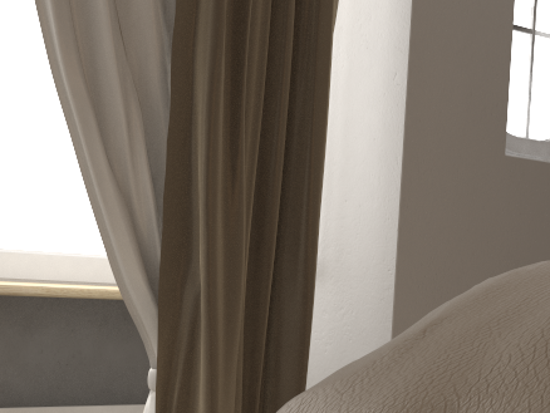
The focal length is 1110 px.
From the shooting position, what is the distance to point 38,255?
341cm

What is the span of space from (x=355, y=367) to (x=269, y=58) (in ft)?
7.91

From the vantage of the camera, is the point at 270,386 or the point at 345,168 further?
the point at 345,168

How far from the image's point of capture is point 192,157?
268 cm

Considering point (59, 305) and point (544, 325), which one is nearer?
point (544, 325)

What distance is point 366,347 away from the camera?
9.97ft

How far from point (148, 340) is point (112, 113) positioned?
57 centimetres

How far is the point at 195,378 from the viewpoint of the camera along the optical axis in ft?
8.67

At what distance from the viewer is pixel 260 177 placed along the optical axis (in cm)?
287

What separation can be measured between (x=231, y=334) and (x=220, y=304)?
90 millimetres

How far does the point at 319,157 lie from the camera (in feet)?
9.49

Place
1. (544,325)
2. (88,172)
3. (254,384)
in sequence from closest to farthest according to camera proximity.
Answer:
(544,325)
(88,172)
(254,384)

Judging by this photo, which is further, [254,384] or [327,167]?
[327,167]

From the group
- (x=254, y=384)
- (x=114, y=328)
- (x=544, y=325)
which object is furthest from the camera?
(x=114, y=328)

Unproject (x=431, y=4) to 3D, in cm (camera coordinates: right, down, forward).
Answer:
(41, -53, 307)

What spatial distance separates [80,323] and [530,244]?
1354 millimetres

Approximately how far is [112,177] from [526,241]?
1.34 meters

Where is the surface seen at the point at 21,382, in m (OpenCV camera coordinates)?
(-0.75, 0.52, 3.24)

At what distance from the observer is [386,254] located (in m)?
3.01

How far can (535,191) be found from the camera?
3.36 metres

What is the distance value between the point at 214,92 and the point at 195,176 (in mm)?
205

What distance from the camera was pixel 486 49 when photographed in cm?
322

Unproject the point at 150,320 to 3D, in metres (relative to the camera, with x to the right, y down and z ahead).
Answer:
(-0.30, 0.28, 2.69)
